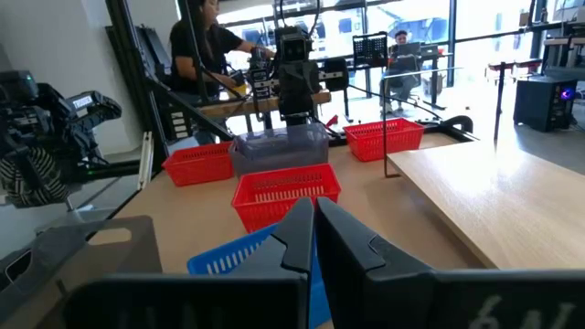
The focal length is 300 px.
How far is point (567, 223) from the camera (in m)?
0.312
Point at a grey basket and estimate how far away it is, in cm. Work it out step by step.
Position in the image: (291, 146)
Edges: (230, 157), (328, 141)
Apparent span = √((328 − 230)² + (157 − 141)²) = 99 px
Physical span ≈ 18.6 cm
Distance = focal length × physical span ÷ apparent span = 300 × 18.6 ÷ 99 = 56.4 cm
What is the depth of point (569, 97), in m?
2.600
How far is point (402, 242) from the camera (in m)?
0.371
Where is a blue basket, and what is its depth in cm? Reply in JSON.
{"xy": [218, 260], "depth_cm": 30.1}
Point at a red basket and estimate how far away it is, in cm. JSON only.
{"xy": [269, 191], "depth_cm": 50.1}
